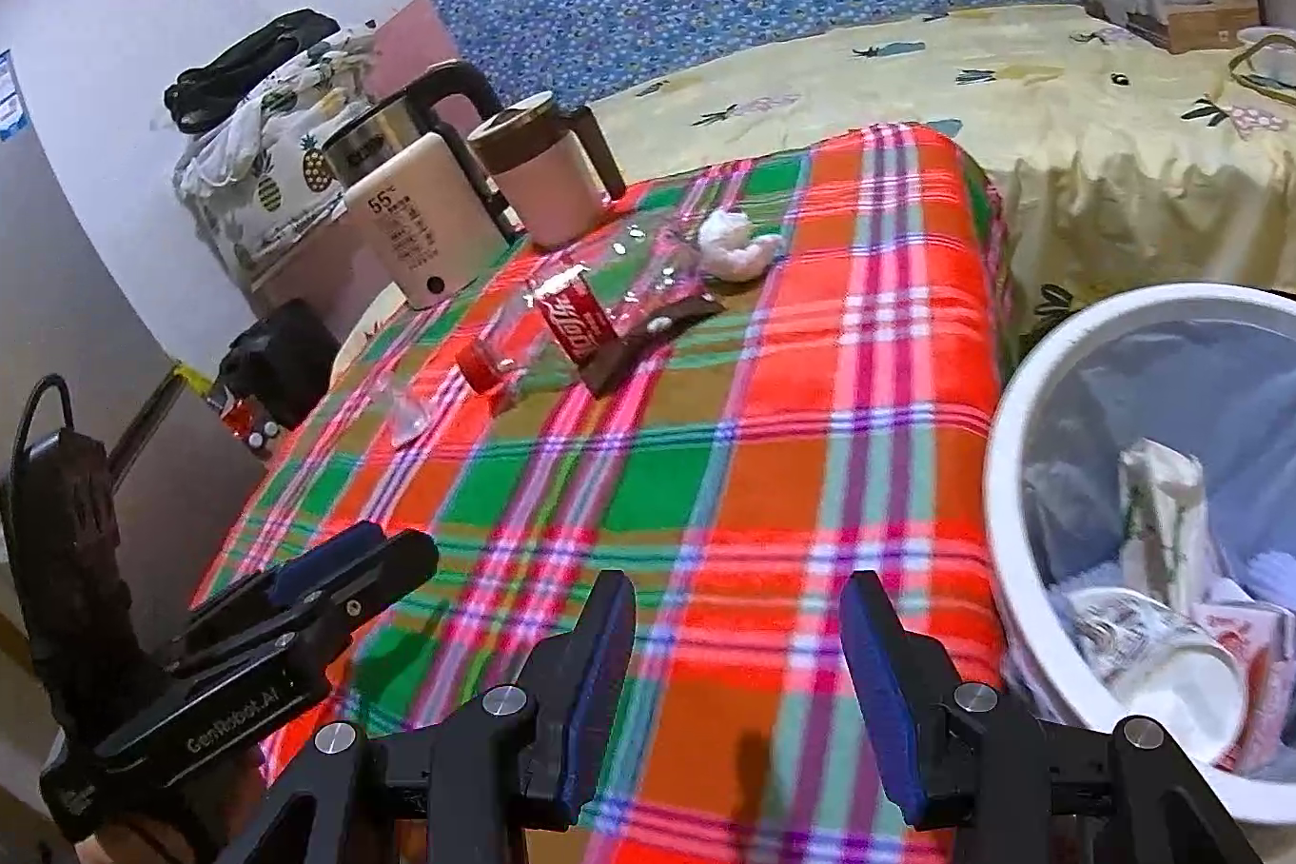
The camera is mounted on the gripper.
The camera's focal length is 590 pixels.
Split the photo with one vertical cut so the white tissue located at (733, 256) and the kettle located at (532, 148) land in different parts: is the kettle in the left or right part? Left
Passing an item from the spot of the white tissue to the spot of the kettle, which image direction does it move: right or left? Left
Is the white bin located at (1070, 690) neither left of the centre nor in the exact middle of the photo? Yes
